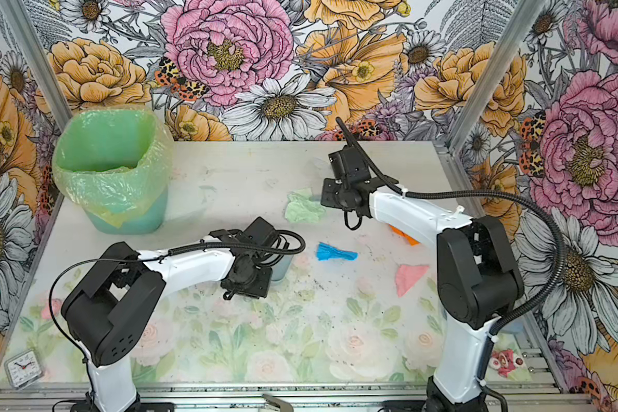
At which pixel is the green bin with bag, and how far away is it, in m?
(108, 161), 1.060 m
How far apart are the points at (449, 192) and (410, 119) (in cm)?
67.4
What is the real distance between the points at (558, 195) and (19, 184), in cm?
124.3
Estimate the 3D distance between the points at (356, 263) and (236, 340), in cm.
34.9
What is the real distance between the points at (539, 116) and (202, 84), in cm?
83.7
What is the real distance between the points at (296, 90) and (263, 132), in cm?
18.2
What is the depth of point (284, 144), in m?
1.249
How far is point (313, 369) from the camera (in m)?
0.822
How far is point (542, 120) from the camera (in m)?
0.915
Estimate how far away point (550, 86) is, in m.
0.893
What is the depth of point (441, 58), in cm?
105.3
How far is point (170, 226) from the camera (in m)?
1.042
